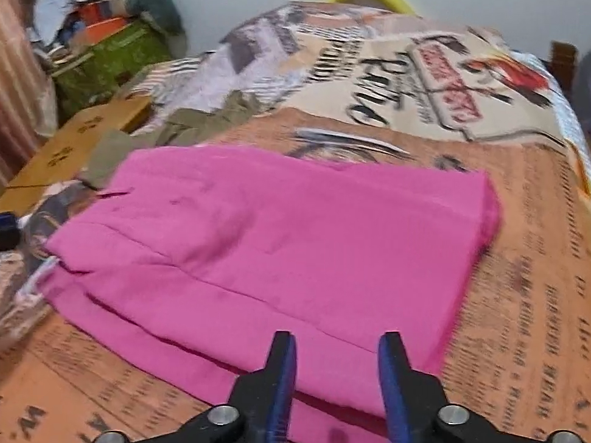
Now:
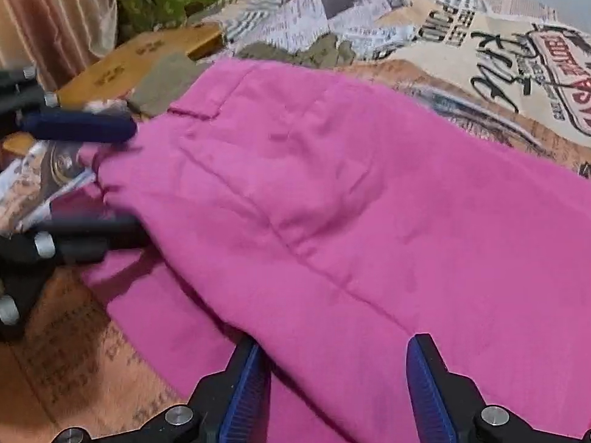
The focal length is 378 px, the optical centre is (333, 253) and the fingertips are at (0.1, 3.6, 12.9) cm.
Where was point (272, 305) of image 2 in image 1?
[184, 314]
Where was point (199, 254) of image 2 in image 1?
[135, 301]
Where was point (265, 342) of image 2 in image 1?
[184, 338]
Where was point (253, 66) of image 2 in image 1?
[152, 152]
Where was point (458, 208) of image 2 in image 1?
[312, 221]
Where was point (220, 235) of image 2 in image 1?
[144, 283]
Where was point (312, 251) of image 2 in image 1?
[205, 272]
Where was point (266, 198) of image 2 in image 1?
[171, 246]
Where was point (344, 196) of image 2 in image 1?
[221, 232]
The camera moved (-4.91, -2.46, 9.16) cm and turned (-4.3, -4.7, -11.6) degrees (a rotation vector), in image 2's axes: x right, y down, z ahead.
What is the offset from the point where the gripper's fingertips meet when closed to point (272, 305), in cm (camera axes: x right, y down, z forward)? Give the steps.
Same point in image 1: (184, 314)
Lens distortion: small
With the camera's turn undone = (184, 314) rotated by (4.3, 4.7, 11.6) degrees = (213, 257)
Parallax in x = 213 - 272 = -59 px
Pixels from centre = 213 - 333 = -120 px
Depth = (focal length × move right - pixels from centre × move ahead) / parallax = (378 × (-4.91) - (-120) × 9.16) / (-59) = (-1855.98 - (-1099.2)) / (-59) = -756.78 / (-59) = 12.8 cm
Right of the camera = (x - centre x) × depth / focal length = (272 - 333) × 12.8 / 378 = -2.1 cm
Down from the camera = (y - centre y) × depth / focal length = (305 - 253) × 12.8 / 378 = 1.8 cm
From the fingertips = (right, down, depth) - fingertips = (-2.1, 1.8, 12.8) - (0.1, 3.6, 12.9) = (-2.2, -1.8, -0.1) cm
Is that point where the fingertips would close? maybe
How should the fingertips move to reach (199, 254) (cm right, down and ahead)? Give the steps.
Same point in image 1: (135, 301)
Lens distortion: too large to triangulate
Depth by eye ≈ 13.1 cm
Right of the camera ≈ -4.8 cm
Down from the camera ≈ 0.0 cm
From the fingertips = (right, down, depth) - fingertips = (-4.8, 0.0, 13.1) - (0.1, 3.6, 12.9) = (-4.9, -3.6, 0.2) cm
Is that point where the fingertips would close? no
